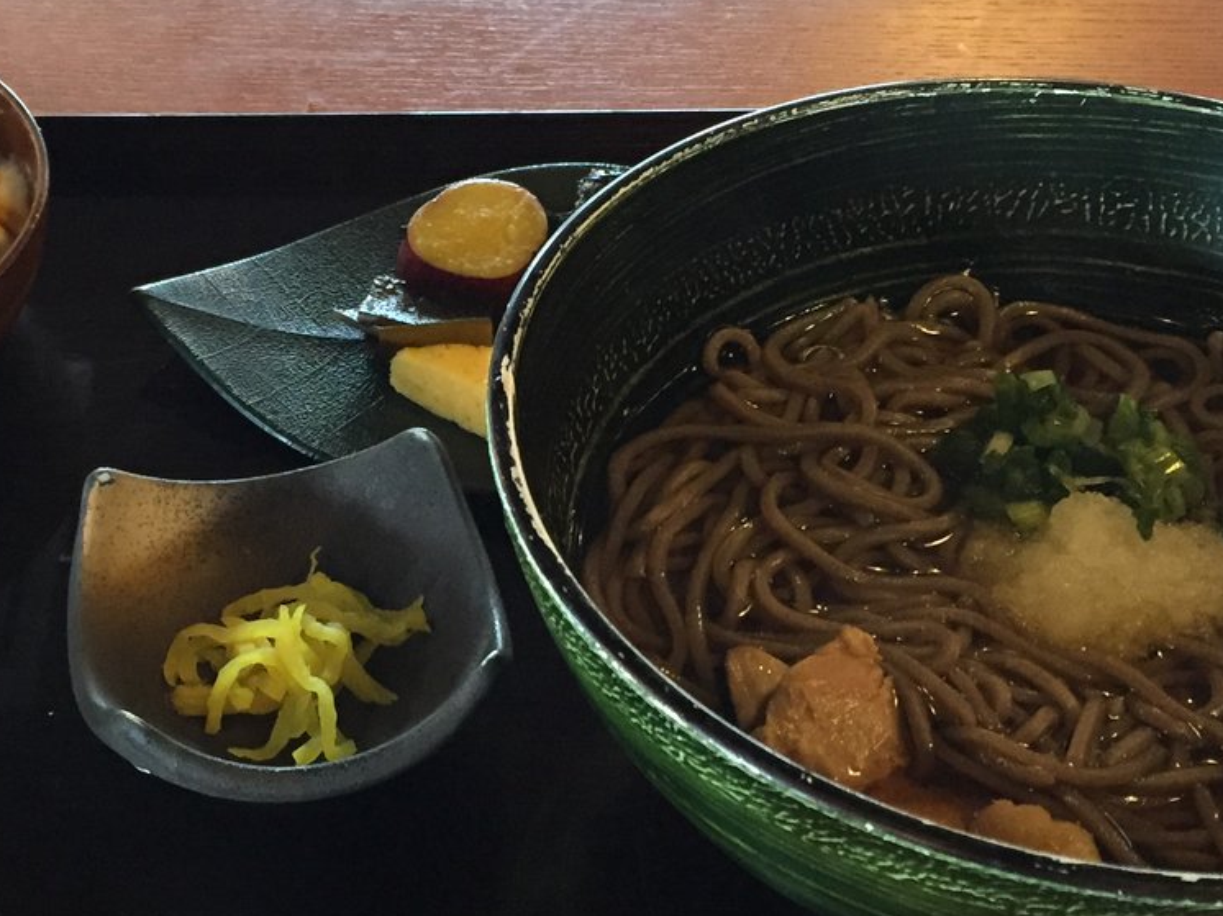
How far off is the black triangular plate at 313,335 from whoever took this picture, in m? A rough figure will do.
0.46 metres

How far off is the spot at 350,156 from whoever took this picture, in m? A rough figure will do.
0.50 metres

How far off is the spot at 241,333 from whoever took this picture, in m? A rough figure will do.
0.45 metres

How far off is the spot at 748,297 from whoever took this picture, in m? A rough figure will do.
0.39 metres

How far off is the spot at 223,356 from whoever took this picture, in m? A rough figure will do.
0.45 metres

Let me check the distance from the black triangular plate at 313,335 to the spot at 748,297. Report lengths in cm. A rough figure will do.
11 centimetres

